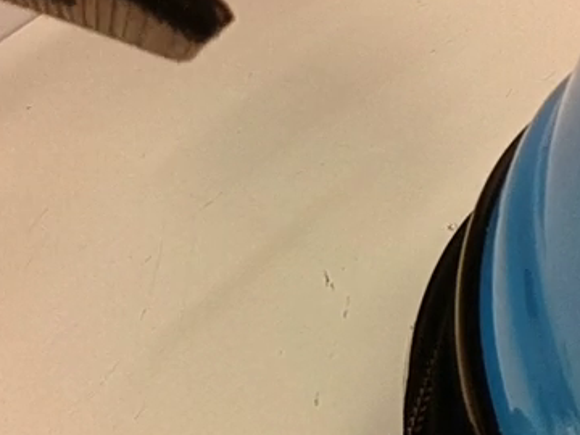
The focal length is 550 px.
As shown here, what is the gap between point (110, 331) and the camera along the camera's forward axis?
0.779 ft

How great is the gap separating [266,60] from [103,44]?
120mm

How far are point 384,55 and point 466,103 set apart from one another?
0.059 m

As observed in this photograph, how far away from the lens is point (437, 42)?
1.035 ft

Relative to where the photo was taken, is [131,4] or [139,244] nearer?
[131,4]

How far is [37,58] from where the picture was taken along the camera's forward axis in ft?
1.171

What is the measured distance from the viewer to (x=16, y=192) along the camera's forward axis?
291mm

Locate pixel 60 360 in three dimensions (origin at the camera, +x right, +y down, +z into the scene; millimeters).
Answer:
(-106, 62, 233)

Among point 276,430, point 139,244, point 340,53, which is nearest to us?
point 276,430

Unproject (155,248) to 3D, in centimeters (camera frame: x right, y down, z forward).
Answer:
(-6.4, 1.4, 25.8)

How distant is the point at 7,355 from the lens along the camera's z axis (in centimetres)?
23.7

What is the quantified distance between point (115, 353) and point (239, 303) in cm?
6.0

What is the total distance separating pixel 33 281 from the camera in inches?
10.12

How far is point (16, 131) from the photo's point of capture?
0.319 metres

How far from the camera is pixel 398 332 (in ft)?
0.724

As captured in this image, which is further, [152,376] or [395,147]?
[395,147]

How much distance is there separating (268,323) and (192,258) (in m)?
0.049
